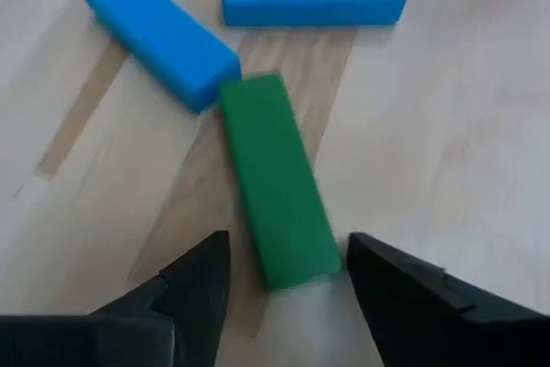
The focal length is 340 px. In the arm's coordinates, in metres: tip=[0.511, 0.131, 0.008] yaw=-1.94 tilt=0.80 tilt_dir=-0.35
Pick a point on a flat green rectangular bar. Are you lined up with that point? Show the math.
Flat green rectangular bar: pixel (279, 192)
Going straight down, the gripper lands at: (297, 244)
Gap right in the image: about -0.006 m
Gap up in the image: about 0.014 m
Image right, in the arm's axes = (cos(yaw), sin(yaw)) = (cos(-1.94), sin(-1.94)) = (-0.361, -0.933)
Image up, in the arm's axes = (-sin(yaw), cos(yaw)) = (0.933, -0.361)
Move = gap right * image right + gap up * image up = -0.006 * (-0.361, -0.933) + 0.014 * (0.933, -0.361) = (0.015, 0.001) m
Goal = tip + move = (0.511, 0.131) + (0.015, 0.001) = (0.526, 0.132) m
Distance to move = sqrt(0.015^2 + 0.001^2) = 0.015 m
Lined up (within 0.02 m)? 0.015 < 0.02, so yes
